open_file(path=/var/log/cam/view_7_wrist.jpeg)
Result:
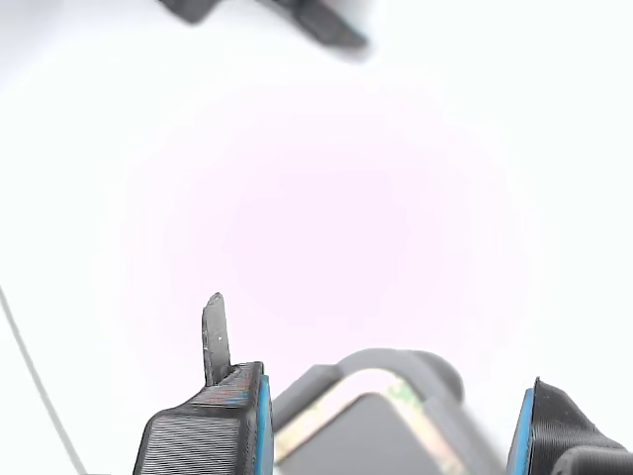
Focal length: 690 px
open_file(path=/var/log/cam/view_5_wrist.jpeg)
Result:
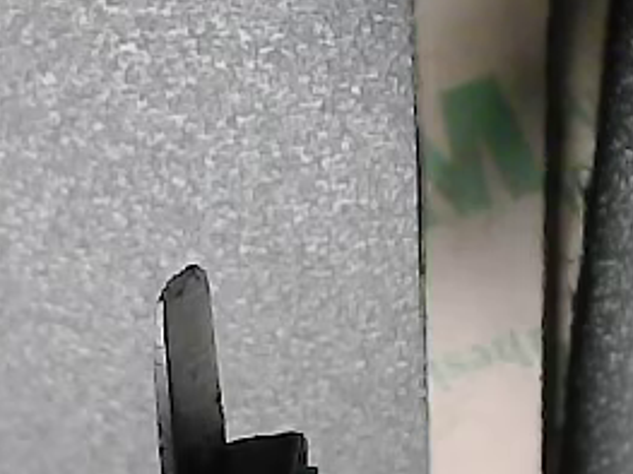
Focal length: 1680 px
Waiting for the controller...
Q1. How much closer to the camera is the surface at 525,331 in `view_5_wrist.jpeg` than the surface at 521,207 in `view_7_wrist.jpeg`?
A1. 0.185 m

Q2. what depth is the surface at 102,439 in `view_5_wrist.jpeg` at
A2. 0.184 m

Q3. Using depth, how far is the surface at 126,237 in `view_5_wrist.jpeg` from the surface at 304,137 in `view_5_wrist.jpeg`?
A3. 0.023 m

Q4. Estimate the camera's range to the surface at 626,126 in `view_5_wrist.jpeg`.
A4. 0.151 m

